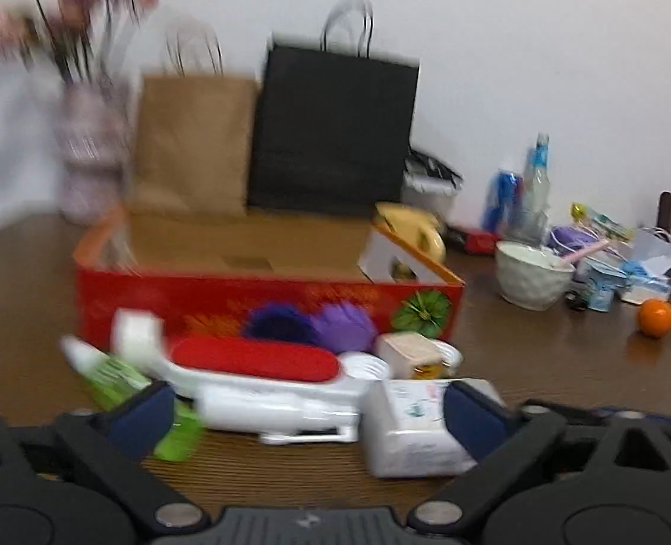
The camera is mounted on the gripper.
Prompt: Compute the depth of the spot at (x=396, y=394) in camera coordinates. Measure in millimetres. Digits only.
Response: 255

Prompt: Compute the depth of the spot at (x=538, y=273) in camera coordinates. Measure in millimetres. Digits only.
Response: 561

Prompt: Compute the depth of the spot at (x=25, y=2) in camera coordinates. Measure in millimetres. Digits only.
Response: 564

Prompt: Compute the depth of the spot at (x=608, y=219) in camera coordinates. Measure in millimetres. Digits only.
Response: 957

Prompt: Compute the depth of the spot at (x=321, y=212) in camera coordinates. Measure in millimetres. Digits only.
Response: 728

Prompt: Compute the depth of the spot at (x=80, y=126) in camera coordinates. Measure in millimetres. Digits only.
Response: 582

